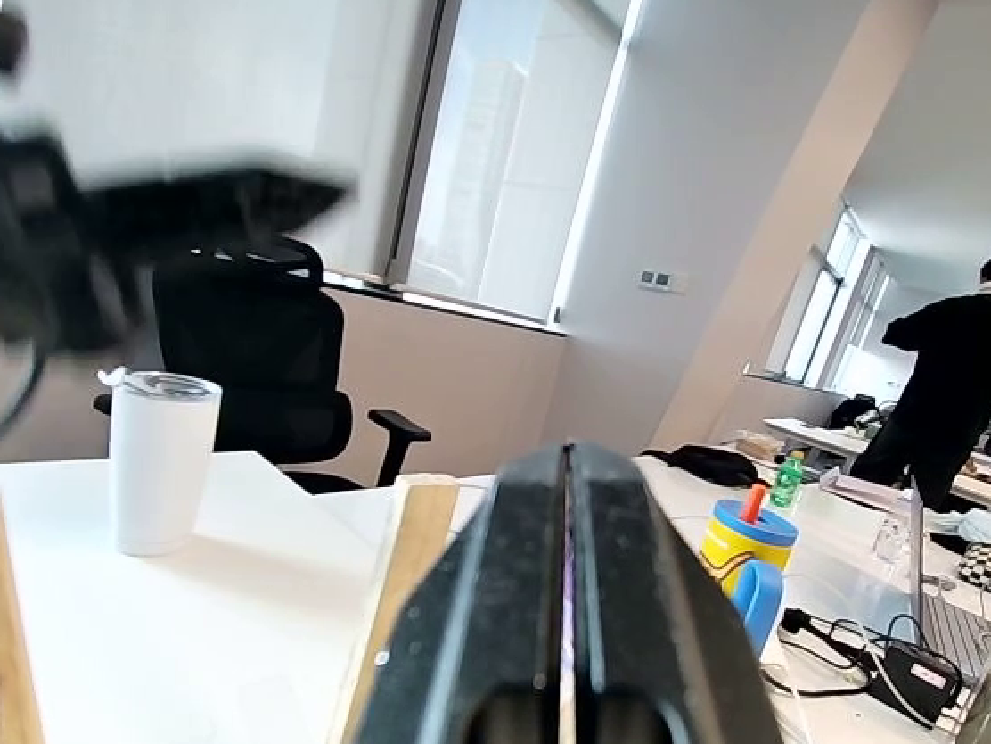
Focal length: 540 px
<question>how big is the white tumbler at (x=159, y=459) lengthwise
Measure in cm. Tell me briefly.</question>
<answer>The true length of the white tumbler at (x=159, y=459), not its pixel size, is 18.2 centimetres.</answer>
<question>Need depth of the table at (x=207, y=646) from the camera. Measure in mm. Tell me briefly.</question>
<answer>The table at (x=207, y=646) has a depth from the camera of 451 millimetres.</answer>
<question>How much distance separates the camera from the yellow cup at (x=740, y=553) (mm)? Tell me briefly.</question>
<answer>From the viewpoint of this photo, the yellow cup at (x=740, y=553) is 508 millimetres away.</answer>
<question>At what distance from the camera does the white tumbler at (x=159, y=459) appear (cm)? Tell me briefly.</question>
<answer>The camera sees the white tumbler at (x=159, y=459) at a depth of 51.0 centimetres.</answer>
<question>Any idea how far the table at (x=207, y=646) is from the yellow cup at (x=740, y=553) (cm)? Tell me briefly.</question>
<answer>Going straight from the table at (x=207, y=646) to the yellow cup at (x=740, y=553) covers 47.2 centimetres.</answer>
